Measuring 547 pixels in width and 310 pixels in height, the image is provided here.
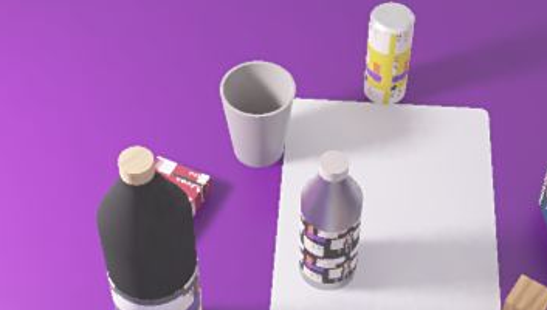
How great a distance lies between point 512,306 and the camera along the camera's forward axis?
117.0cm

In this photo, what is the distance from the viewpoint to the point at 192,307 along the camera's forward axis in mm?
1089

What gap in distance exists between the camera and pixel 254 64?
129.9 centimetres

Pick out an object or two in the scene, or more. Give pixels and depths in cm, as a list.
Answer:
- cube (527, 306): 116.5 cm
- bottle (330, 225): 112.8 cm

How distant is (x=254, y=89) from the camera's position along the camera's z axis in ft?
4.347

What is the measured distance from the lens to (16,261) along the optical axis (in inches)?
49.25

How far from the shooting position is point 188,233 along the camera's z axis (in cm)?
100.0

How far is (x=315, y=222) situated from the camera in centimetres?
113.2
